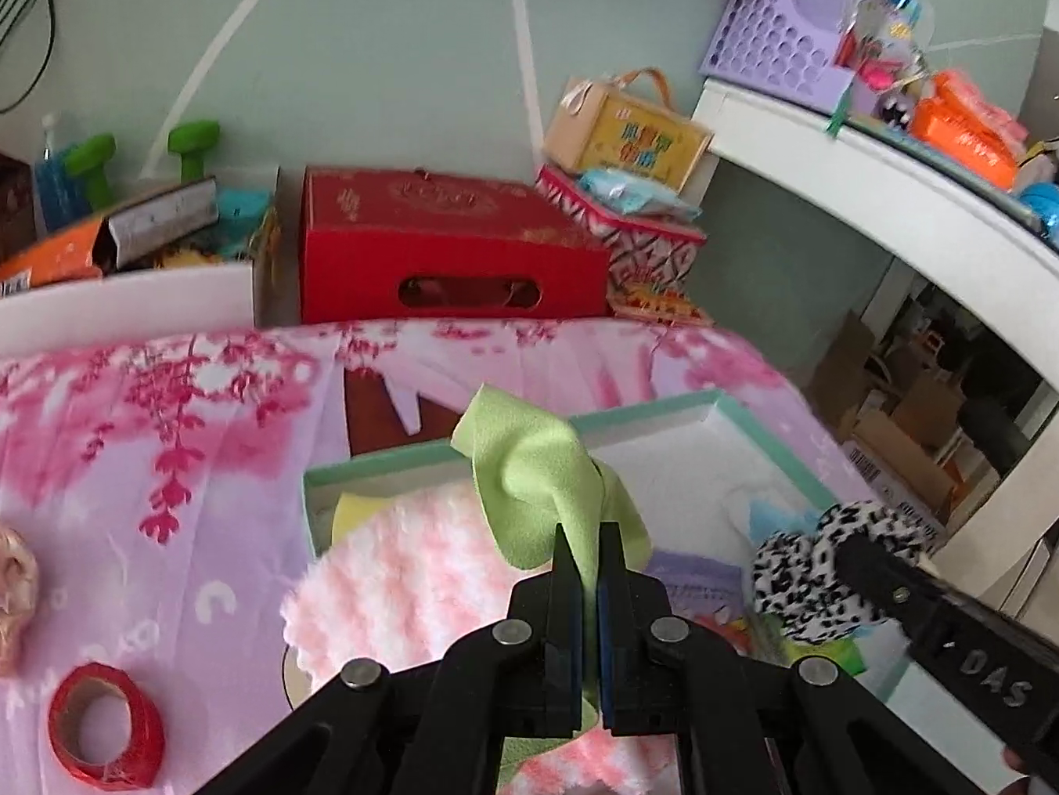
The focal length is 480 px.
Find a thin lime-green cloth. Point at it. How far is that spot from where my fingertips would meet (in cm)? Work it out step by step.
Where the fingertips would meet: pixel (578, 539), depth ≈ 13.1 cm
Thin lime-green cloth: pixel (535, 477), depth ≈ 11.7 cm
Ahead = object depth − fingertip depth = 11.7 − 13.1 = -1.4 cm
Right of the fingertips ≈ -1.0 cm
Down from the fingertips ≈ -1.9 cm
Total distance = √(ahead² + right² + down²) = √((-1.4)² + (-1.0)² + (-1.9)²) = 2.6 cm
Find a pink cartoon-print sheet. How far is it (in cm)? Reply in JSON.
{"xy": [174, 463], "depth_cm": 19.0}
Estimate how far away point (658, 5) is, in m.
0.539
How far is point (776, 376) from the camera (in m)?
0.471
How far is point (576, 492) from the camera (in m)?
0.113
